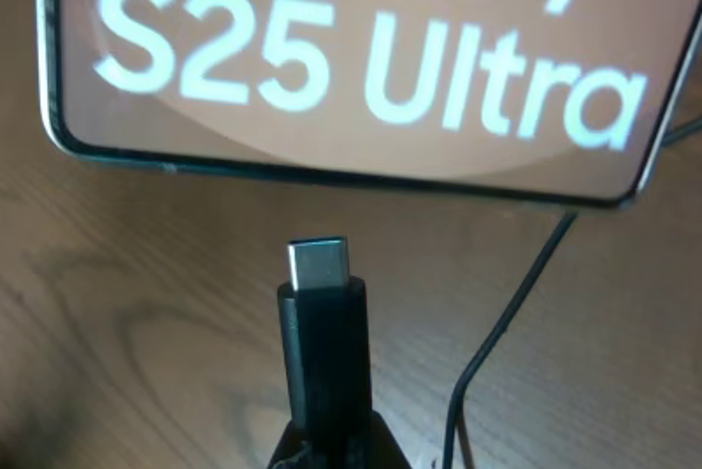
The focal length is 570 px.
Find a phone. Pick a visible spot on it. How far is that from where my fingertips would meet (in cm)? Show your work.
Where the fingertips would meet: at (320, 459), depth ≈ 9.5 cm
Phone: at (460, 65), depth ≈ 6.7 cm
Forward = object depth − fingertip depth = 6.7 − 9.5 = -2.8 cm
Right of the fingertips ≈ 1.7 cm
Down from the fingertips ≈ -5.6 cm
Straight-line distance = √(forward² + right² + down²) = √((-2.8)² + 1.7² + (-5.6)²) = 6.5 cm
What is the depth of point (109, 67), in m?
0.06
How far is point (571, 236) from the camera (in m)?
0.27
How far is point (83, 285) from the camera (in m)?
0.43
